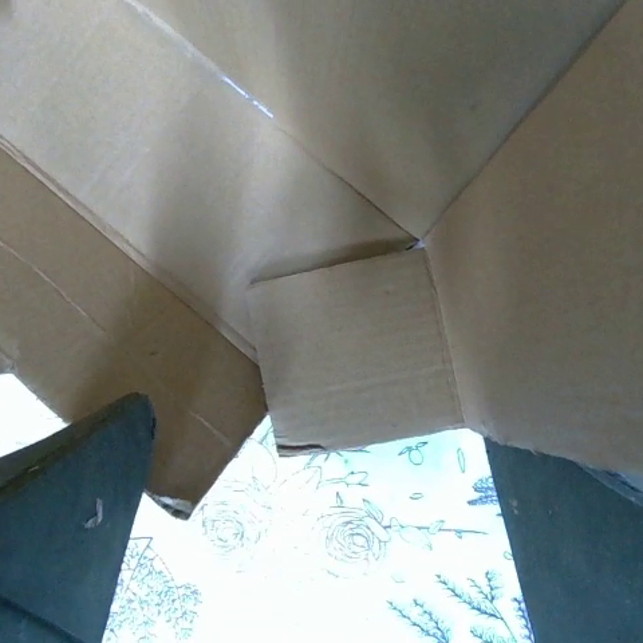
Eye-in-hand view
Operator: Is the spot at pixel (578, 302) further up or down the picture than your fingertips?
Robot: up
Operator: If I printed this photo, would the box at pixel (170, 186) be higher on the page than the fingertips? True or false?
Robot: true
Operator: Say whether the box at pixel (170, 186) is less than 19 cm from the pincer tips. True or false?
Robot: true
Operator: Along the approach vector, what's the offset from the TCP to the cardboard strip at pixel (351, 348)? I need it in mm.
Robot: 17 mm
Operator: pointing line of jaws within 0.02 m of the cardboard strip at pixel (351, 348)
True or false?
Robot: true
